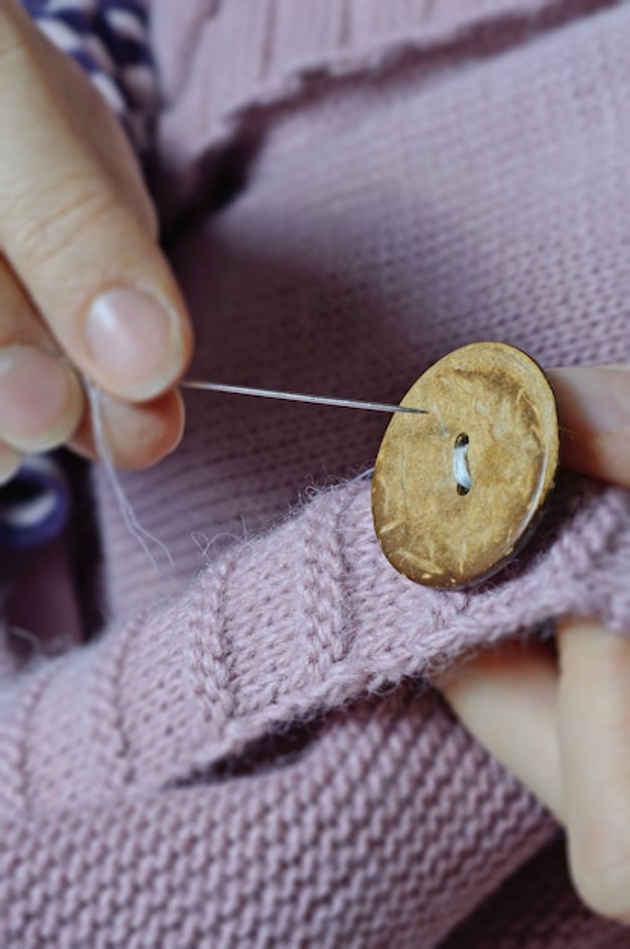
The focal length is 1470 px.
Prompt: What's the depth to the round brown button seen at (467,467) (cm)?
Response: 15.9

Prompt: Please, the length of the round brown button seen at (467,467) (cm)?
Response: 2.7

